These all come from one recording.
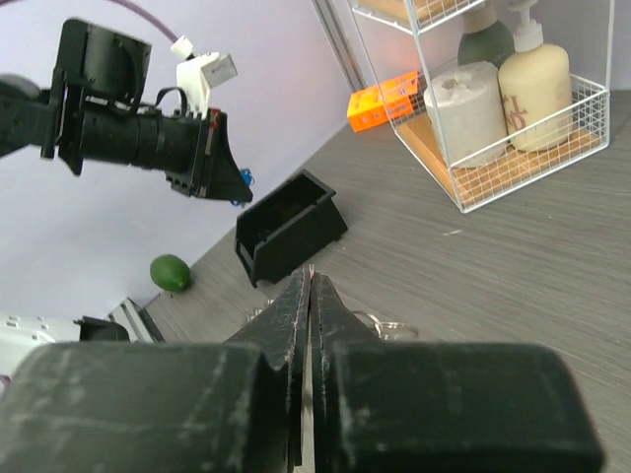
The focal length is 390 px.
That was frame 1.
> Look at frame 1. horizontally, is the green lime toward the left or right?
left
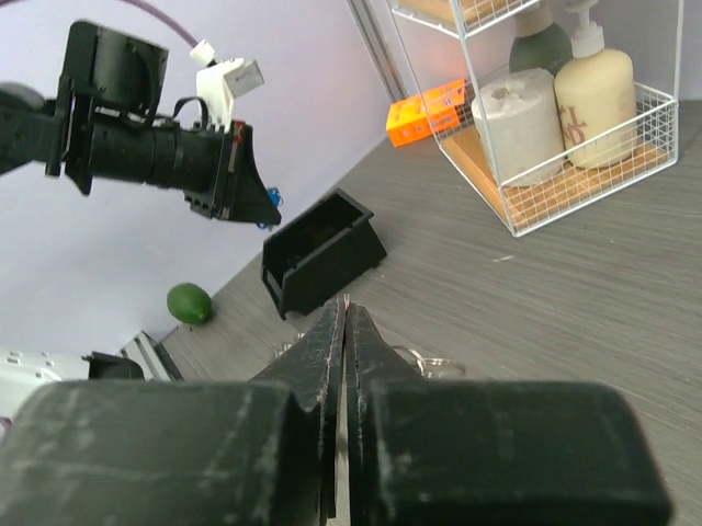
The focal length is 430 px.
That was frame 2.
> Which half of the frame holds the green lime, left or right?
left
